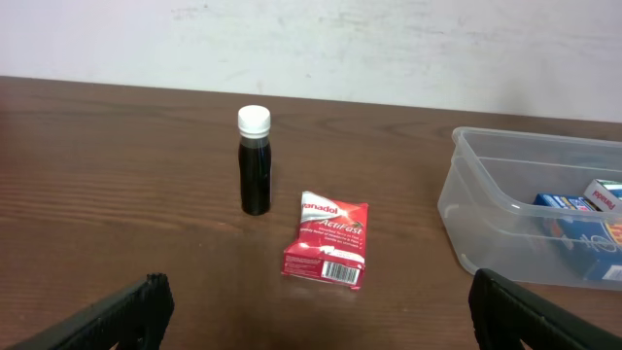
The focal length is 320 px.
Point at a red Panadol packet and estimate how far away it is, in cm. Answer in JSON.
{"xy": [325, 256], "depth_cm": 26.6}
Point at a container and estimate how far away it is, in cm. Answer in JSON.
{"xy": [510, 165], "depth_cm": 33.6}
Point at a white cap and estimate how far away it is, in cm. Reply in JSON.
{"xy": [254, 115], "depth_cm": 28.5}
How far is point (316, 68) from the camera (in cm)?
57.2
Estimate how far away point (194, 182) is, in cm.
37.8
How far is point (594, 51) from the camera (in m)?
0.56
